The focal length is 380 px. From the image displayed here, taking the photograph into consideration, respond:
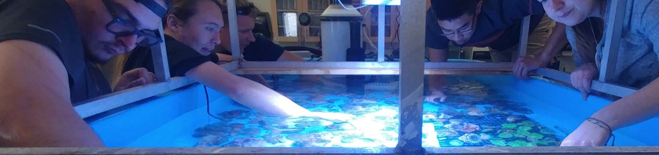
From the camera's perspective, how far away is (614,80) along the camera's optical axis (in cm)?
110

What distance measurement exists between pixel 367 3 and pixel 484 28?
0.62 meters

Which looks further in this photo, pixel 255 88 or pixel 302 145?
pixel 255 88

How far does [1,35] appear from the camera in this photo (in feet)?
2.29

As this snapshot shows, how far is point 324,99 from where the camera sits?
71.3 inches

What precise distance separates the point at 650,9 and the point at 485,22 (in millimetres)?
902

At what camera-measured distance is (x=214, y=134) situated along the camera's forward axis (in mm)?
1318

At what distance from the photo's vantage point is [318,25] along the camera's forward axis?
15.2 feet

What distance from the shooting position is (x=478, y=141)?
42.6 inches

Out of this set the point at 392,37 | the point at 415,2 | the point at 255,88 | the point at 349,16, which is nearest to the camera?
the point at 415,2

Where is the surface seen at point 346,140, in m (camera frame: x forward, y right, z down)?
(1.17, 0.06, 0.19)

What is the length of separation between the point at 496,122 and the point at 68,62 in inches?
48.1

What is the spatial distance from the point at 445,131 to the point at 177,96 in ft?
3.06

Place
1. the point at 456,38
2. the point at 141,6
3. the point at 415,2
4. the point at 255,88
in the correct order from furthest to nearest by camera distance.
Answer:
the point at 456,38, the point at 255,88, the point at 141,6, the point at 415,2

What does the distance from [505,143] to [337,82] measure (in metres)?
1.25

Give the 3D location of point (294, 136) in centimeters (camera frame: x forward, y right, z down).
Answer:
(124, -10, 19)

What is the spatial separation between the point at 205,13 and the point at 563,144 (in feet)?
4.60

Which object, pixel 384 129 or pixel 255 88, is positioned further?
pixel 255 88

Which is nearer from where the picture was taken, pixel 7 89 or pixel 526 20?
pixel 7 89

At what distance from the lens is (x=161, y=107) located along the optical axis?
1294 mm

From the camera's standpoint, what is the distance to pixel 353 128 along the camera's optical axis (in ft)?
4.29

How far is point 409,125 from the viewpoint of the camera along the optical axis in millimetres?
492

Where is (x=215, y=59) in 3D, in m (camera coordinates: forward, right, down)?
(1.81, -0.51, -0.08)
